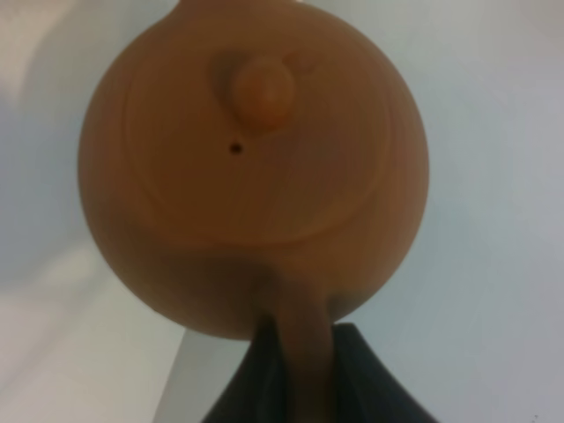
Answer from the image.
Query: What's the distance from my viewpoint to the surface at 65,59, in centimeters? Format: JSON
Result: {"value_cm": 20}
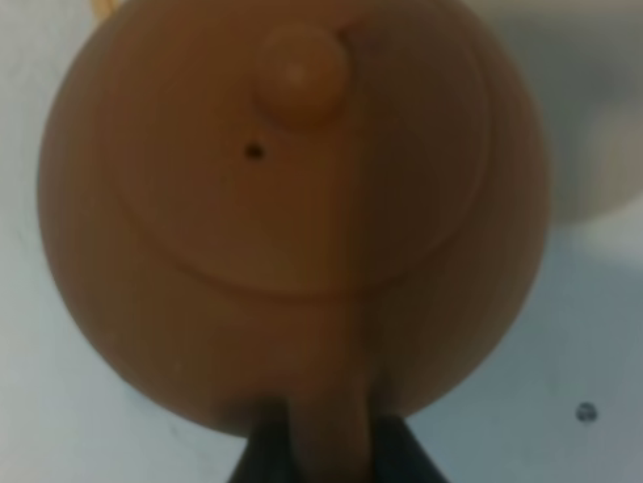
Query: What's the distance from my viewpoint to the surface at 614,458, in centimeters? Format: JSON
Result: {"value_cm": 26}
